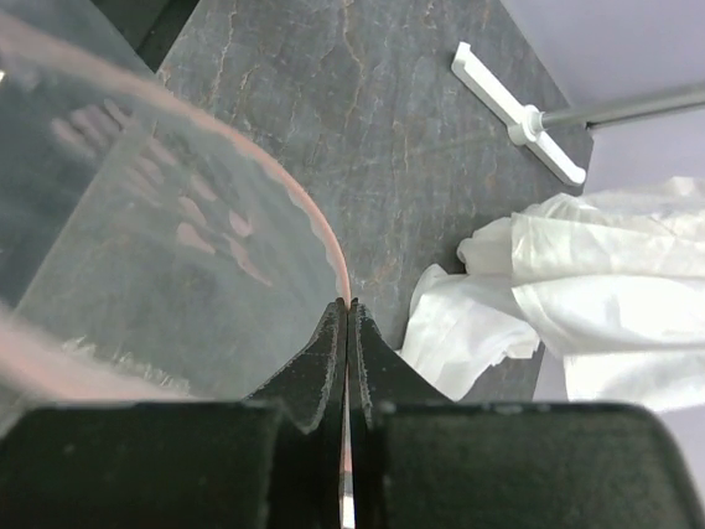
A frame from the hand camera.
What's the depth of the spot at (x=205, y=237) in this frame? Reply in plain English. The camera is 41.8 cm from the spot at (x=205, y=237).
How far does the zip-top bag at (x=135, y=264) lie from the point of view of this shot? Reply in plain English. The camera is 37.9 cm from the zip-top bag at (x=135, y=264).
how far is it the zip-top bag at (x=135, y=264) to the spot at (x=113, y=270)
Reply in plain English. Somewhere around 1.7 cm.
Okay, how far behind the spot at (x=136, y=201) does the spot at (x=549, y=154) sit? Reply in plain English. It's 39.3 cm farther away.
